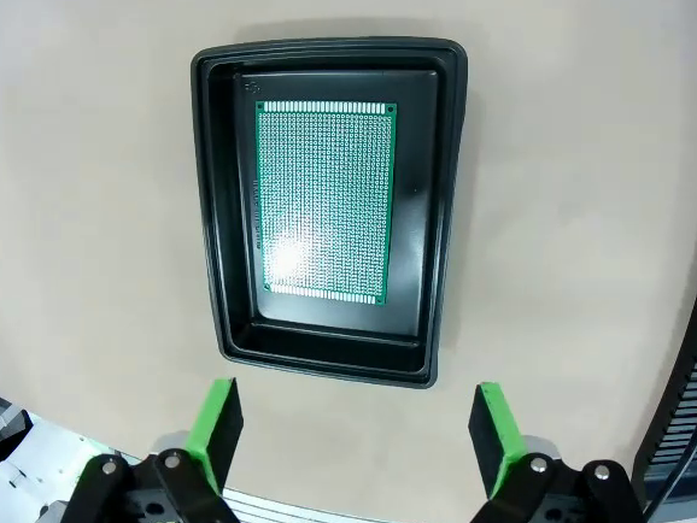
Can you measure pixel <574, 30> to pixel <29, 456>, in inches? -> 34.4 inches.
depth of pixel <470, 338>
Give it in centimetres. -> 26.1 centimetres.
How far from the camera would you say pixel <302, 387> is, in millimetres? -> 303 millimetres.
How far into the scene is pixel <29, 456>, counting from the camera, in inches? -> 21.0 inches.
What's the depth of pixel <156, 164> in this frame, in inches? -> 10.3 inches.
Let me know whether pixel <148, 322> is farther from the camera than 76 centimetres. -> No.
